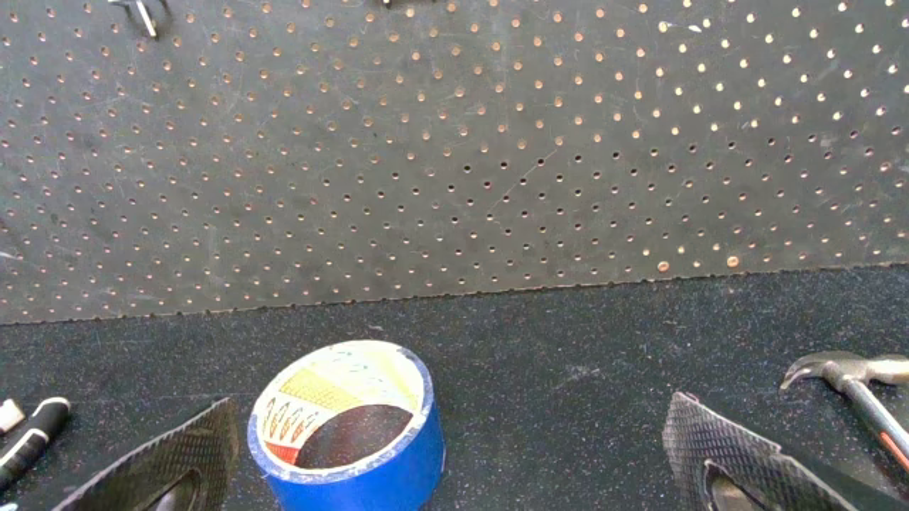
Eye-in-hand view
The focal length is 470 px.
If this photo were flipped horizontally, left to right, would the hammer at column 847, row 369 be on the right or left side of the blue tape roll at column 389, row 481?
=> left
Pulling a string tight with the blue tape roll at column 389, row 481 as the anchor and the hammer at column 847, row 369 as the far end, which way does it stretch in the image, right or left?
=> right
